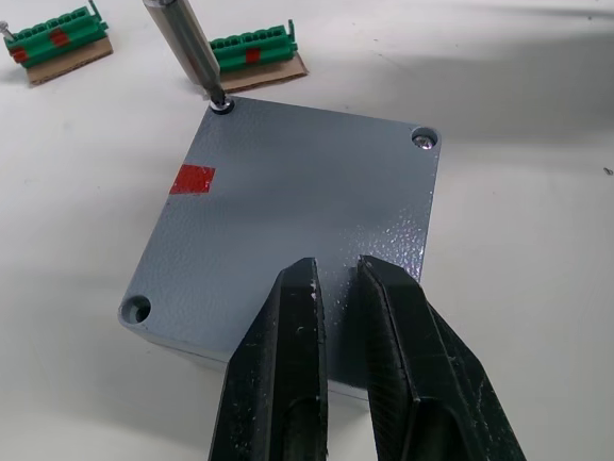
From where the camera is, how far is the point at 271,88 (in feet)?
0.69

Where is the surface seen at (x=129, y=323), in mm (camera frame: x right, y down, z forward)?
(-42, 22, 98)

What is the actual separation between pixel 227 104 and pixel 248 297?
0.06 m

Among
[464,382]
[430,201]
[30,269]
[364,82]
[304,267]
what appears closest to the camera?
[464,382]

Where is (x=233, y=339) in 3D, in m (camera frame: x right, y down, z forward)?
(-0.017, 0.025, 0.095)

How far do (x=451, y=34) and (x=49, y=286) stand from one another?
0.770 feet

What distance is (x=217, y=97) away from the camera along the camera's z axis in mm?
122

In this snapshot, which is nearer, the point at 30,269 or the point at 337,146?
the point at 337,146

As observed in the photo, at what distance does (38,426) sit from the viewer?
0.14 m

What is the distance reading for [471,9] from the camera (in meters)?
0.24

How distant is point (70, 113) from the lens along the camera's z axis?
0.696 feet

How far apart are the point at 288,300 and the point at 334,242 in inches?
1.34

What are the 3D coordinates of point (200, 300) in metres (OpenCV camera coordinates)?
(-0.026, 0.017, 0.100)

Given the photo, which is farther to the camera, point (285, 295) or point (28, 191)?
point (28, 191)

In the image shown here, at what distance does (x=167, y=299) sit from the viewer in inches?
3.93

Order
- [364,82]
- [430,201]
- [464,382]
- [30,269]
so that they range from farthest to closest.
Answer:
[364,82] → [30,269] → [430,201] → [464,382]

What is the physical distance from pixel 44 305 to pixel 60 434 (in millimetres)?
51

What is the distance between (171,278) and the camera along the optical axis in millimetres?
102

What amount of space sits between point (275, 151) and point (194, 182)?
0.078 ft

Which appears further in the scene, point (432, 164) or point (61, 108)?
point (61, 108)

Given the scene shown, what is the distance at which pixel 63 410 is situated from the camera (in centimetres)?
14.5

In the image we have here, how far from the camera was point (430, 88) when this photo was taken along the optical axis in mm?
211
